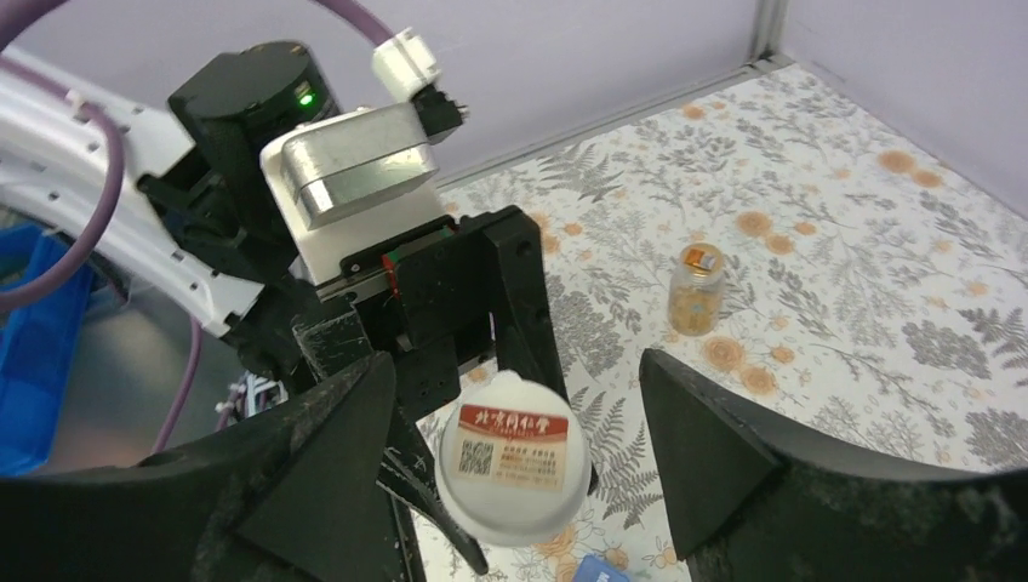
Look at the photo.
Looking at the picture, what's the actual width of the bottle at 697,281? about 0.049 m
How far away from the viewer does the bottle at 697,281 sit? about 0.470 m
